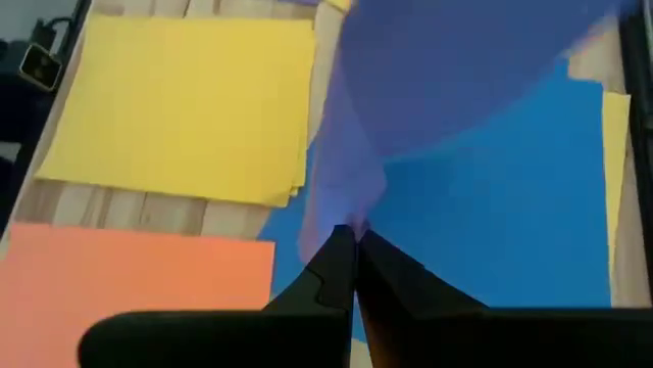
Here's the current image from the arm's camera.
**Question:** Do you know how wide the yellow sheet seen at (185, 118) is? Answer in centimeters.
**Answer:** 30.0cm.

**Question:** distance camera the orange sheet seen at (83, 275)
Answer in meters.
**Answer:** 0.359m.

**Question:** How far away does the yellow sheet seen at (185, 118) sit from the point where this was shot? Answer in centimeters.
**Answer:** 40.6cm.

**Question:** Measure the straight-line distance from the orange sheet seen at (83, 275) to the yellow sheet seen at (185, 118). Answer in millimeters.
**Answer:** 208mm.

